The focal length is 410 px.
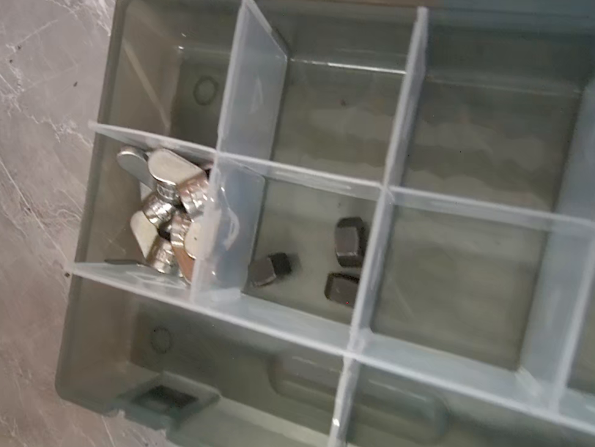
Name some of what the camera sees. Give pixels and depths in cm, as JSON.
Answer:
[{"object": "organiser case", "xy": [92, 354], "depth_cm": 22.8}]

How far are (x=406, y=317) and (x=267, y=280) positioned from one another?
7.3 cm

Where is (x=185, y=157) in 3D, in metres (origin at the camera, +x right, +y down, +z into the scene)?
(-0.059, -0.032, 0.224)

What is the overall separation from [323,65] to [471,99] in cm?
7.7

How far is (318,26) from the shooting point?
0.198 m

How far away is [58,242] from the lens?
0.913 feet

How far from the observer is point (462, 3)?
210 millimetres

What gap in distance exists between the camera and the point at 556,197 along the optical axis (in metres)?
0.189

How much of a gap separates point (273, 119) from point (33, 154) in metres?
0.179

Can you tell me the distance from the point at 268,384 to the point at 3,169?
9.27 inches

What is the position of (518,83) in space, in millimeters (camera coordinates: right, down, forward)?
(103, -60, 197)

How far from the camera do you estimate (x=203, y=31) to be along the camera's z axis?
23.1 centimetres

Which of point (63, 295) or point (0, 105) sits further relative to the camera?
point (0, 105)

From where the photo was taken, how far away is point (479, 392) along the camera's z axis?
0.466 ft

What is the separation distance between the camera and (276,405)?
0.223 meters

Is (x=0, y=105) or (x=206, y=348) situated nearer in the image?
(x=206, y=348)

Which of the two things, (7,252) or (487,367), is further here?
(7,252)

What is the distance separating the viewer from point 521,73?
7.67 inches
